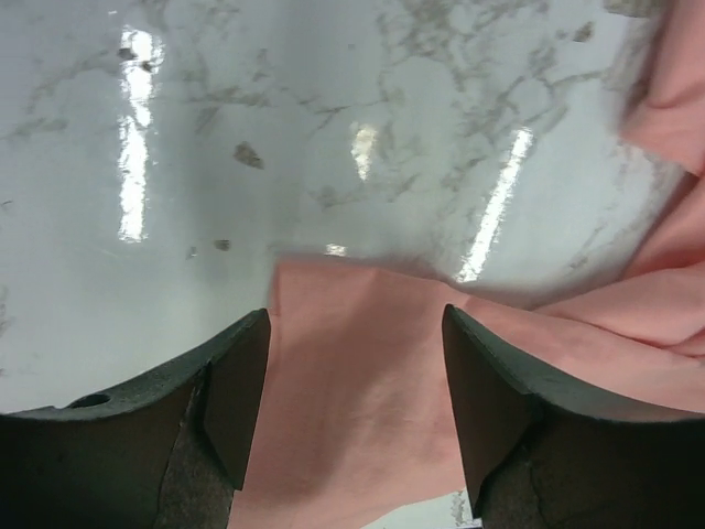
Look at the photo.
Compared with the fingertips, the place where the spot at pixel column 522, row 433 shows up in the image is lower.
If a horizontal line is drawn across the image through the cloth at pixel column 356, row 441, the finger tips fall above it.
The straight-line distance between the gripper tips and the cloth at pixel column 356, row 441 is 50 millimetres.
